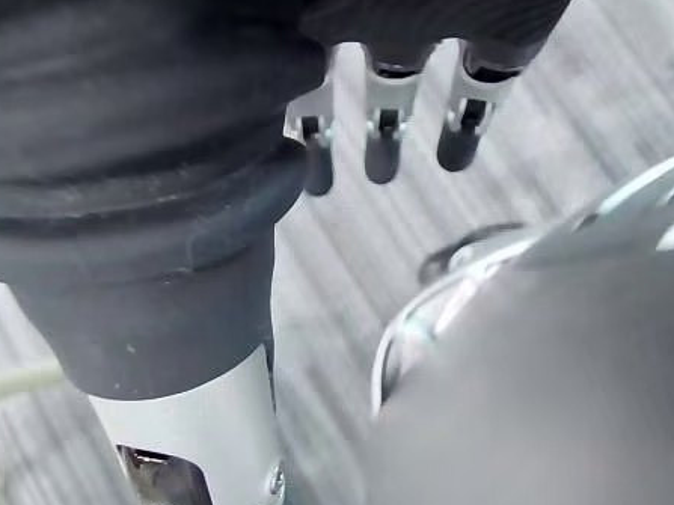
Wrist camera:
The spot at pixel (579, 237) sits 0.213 m from the camera.
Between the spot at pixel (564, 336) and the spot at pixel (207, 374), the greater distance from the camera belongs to the spot at pixel (564, 336).
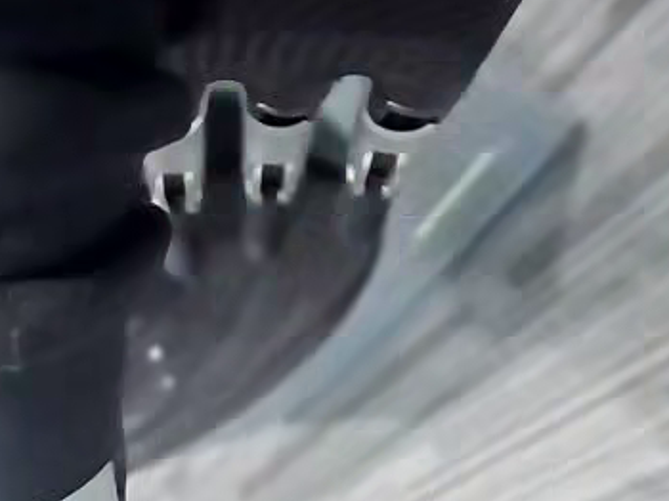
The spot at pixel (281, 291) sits 0.220 m from the camera.
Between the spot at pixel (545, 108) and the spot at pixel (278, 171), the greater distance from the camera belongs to the spot at pixel (545, 108).
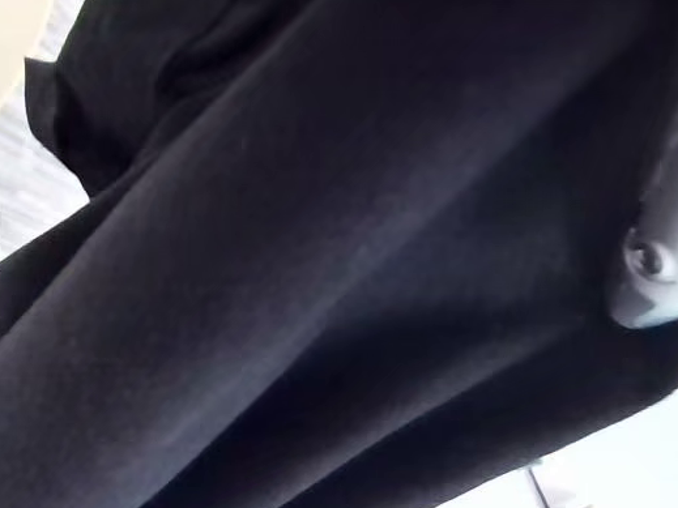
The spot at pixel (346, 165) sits 0.051 m from the camera.
